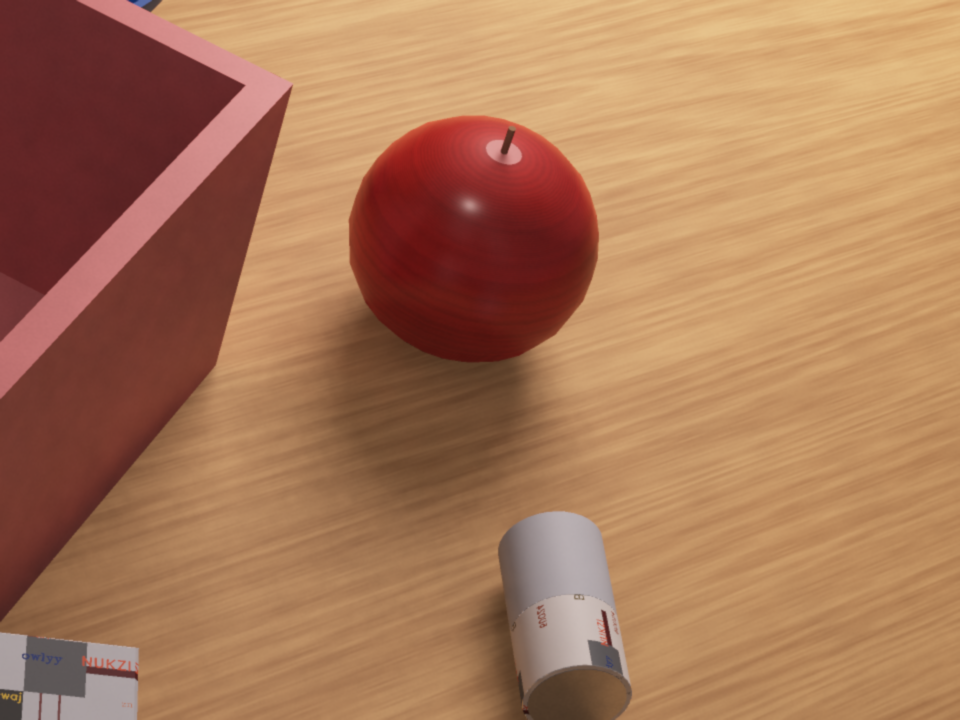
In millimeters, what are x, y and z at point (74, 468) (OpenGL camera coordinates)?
(-117, -31, -777)

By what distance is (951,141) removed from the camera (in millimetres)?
1084

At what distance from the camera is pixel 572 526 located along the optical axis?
32.43 inches

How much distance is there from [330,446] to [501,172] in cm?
10.4

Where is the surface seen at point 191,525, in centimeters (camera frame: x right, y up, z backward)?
(-8.9, -5.1, -82.8)

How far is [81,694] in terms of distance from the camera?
1.868 feet

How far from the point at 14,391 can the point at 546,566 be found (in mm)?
195

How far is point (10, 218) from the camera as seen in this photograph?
86.5cm

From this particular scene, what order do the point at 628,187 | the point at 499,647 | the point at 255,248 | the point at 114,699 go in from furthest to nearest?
1. the point at 628,187
2. the point at 255,248
3. the point at 499,647
4. the point at 114,699

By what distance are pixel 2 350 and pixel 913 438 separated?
378mm

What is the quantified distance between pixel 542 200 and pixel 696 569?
130 mm

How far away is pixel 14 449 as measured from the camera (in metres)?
0.711

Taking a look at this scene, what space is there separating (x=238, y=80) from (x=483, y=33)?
0.271m

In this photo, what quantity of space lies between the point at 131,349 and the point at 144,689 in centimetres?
9.9

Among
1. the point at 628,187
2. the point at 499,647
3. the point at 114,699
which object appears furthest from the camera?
the point at 628,187

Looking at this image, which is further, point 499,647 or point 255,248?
point 255,248

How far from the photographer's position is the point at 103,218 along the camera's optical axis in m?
0.849

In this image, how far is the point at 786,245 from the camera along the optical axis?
1.006 meters

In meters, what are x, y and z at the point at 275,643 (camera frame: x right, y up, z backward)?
(-0.061, -0.085, -0.803)

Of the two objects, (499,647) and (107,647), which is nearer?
(107,647)

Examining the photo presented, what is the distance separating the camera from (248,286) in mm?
912

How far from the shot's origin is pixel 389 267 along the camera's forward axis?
0.870 metres
